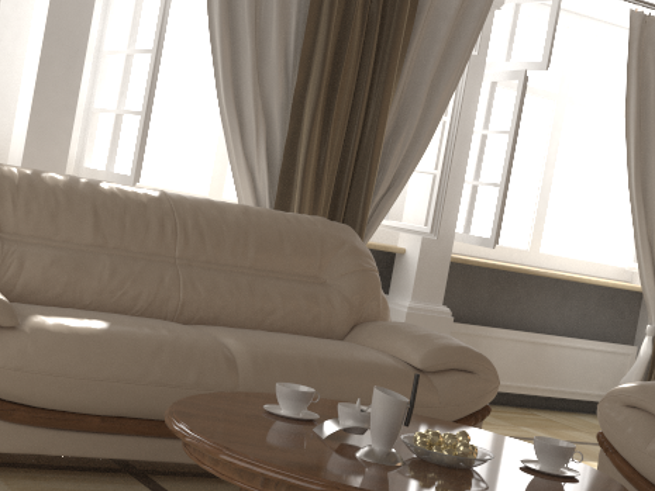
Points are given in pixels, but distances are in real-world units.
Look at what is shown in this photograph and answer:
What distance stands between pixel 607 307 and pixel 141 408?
4.41m

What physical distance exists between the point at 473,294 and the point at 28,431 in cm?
381

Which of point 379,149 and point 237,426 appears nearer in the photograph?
point 237,426

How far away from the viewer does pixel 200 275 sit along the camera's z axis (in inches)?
174

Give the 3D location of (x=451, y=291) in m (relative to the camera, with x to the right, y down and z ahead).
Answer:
(0.68, 0.26, 6.94)

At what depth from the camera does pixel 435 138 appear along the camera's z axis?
636cm

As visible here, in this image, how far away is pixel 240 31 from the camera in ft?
17.4

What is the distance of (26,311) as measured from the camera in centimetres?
373

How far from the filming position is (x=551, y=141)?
732 centimetres

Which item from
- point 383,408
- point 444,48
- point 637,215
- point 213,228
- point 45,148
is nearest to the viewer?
point 383,408

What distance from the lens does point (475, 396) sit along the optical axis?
14.4 feet

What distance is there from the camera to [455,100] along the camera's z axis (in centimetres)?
614

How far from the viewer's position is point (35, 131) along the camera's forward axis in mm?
5255

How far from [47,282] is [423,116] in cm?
237

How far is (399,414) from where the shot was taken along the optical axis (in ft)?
9.45

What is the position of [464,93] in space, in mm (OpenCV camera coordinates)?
(665, -745, 6138)

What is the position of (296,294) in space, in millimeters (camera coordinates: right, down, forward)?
(-116, 181, 4597)

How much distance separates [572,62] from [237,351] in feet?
13.2

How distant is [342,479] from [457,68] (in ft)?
11.7

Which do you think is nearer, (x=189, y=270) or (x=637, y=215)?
(x=189, y=270)

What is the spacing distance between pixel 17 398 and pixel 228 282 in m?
1.10

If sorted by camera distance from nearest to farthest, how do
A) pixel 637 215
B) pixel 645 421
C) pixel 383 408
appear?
1. pixel 383 408
2. pixel 645 421
3. pixel 637 215

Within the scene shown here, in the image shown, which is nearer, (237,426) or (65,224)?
(237,426)
